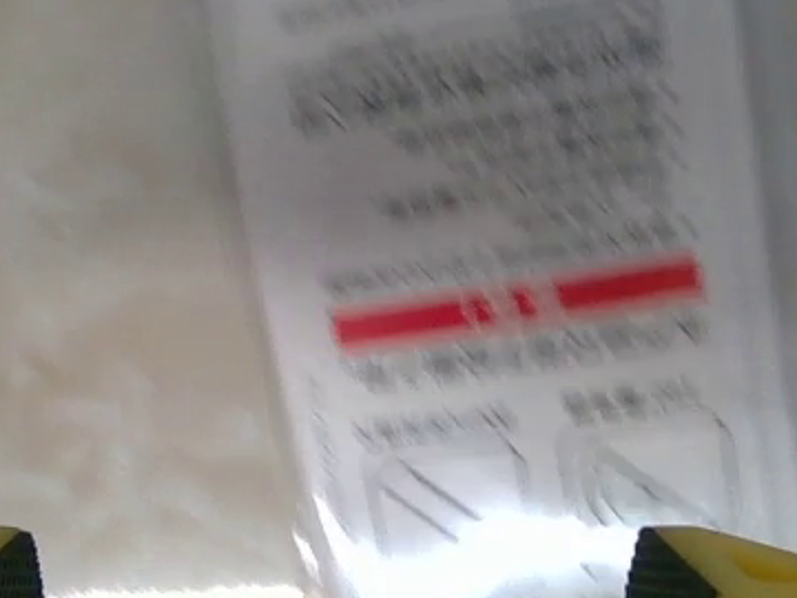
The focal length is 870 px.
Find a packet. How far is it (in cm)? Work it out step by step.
Pixel: (508, 211)
Edge pixels: (255, 271), (757, 185)
Apparent span = √((757 - 255)² + (271 - 185)²) = 509 px
Physical span ≈ 8.0 cm
Depth = focal length × physical span / apparent span = 870 × 8.0 / 509 = 13.7 cm
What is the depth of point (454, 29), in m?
0.14
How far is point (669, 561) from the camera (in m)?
0.08
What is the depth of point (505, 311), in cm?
14.0
